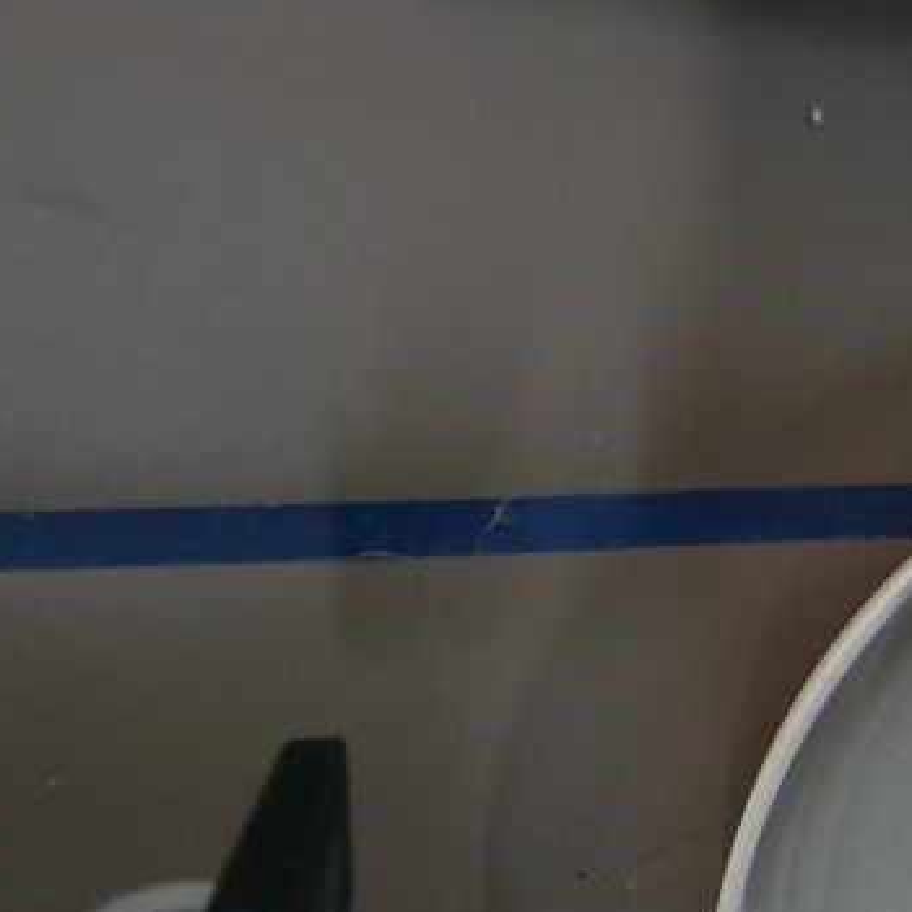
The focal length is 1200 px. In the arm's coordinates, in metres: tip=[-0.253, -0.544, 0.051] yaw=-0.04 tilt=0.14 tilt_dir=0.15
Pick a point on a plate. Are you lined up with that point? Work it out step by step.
Plate: pixel (850, 848)
Spot straight below the gripper: (592, 657)
Offset right in the picture ≈ 0.044 m
Offset up in the picture ≈ -0.036 m
Picture right, in the arm's axes = (cos(yaw), sin(yaw)) = (cos(-0.04), sin(-0.04)) = (0.999, -0.040)
Picture up, in the arm's axes = (-sin(yaw), cos(yaw)) = (0.040, 0.999)
Move = offset right * picture right + offset up * picture up = 0.044 * (0.999, -0.040) + (-0.036) * (0.040, 0.999) = (0.043, -0.038) m
Target = tip + move = (-0.253, -0.544) + (0.043, -0.038) = (-0.210, -0.582) m
Distance to move = sqrt(0.043^2 + (-0.038)^2) = 0.057 m
Lined up (within 0.02 m)? 0.057 >= 0.02, so no
